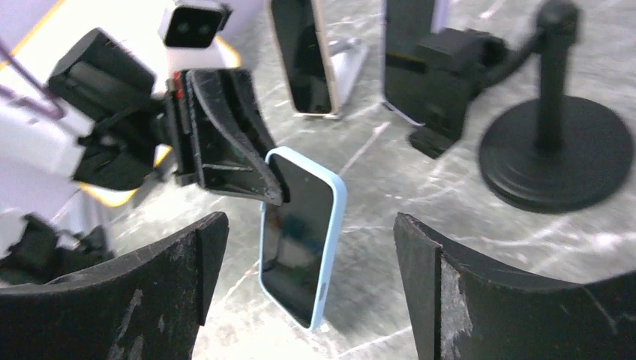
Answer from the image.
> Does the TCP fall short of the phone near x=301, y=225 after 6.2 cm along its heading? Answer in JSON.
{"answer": false}
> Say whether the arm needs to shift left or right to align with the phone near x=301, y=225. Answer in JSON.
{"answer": "left"}
